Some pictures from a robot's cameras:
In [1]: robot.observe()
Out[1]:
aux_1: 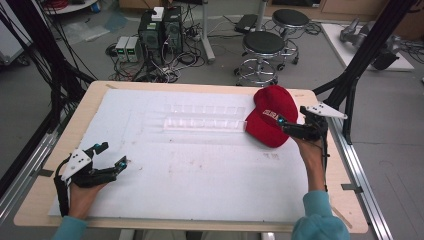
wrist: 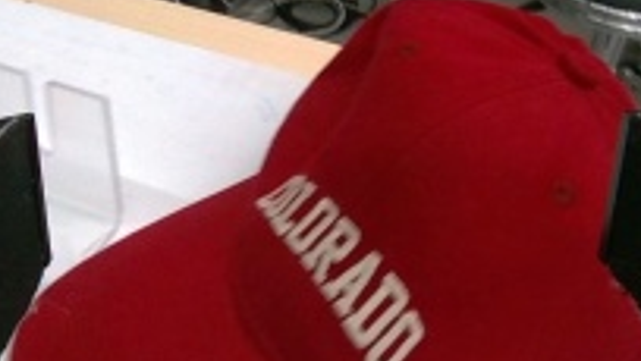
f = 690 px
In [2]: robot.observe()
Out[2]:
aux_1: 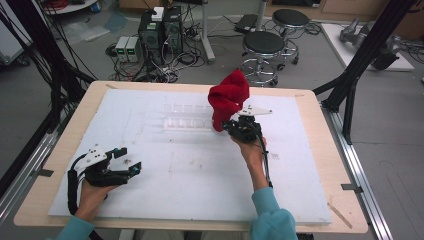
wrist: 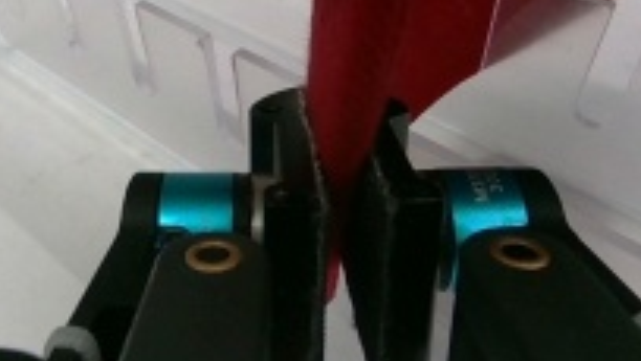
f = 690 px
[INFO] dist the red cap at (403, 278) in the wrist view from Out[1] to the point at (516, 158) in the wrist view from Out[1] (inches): 1.9
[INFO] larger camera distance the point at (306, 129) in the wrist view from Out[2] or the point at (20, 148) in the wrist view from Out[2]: point at (20, 148) in the wrist view from Out[2]
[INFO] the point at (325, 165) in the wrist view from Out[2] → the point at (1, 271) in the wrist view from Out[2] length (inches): 6.2
